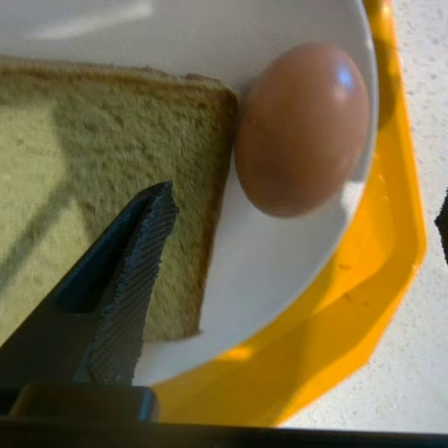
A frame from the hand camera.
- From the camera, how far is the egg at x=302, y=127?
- 4.7 in
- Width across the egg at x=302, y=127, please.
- 1.6 in
